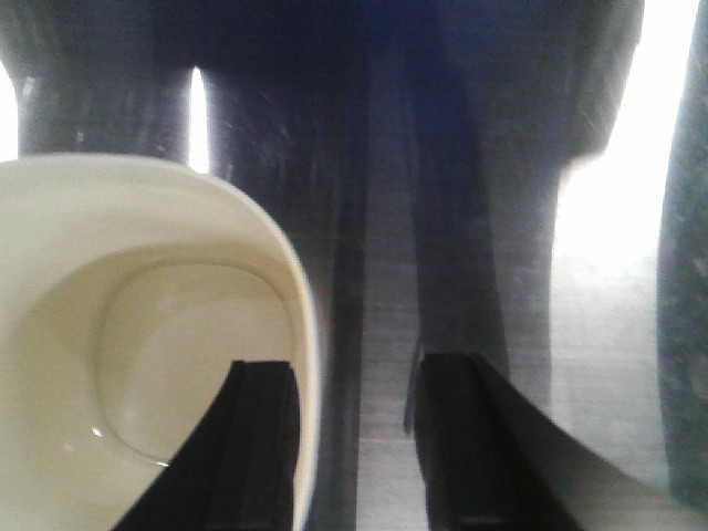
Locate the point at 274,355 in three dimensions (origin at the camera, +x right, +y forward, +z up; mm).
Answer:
(-36, 254, -50)

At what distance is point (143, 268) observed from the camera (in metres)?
0.228

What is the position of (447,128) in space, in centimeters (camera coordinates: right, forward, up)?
(4.8, 28.0, 6.0)

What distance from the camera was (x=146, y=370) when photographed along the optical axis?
259 mm

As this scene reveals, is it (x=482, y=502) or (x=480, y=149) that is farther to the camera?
(x=480, y=149)

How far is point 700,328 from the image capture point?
0.263 metres

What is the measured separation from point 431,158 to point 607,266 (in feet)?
0.328

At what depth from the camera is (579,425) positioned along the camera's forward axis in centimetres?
25.4

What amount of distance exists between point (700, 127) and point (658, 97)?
0.026 meters

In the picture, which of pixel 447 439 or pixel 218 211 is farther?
pixel 218 211

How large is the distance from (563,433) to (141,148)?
265mm

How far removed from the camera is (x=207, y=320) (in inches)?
10.22

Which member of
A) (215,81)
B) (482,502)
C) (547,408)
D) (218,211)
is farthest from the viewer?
(215,81)

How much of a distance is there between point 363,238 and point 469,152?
0.070 m

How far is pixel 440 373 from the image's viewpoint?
3.87 inches

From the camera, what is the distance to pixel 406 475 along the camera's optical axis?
9.88 inches

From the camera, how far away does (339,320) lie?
0.871ft

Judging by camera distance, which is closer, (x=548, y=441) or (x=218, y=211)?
(x=548, y=441)

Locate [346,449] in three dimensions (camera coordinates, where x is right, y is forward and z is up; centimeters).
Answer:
(-0.3, 25.7, -9.5)

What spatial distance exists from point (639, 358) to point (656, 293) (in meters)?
0.033

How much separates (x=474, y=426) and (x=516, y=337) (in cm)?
18.7

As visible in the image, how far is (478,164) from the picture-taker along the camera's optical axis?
10.89 inches

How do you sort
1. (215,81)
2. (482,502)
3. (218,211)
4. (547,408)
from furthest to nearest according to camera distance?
(215,81) → (547,408) → (218,211) → (482,502)
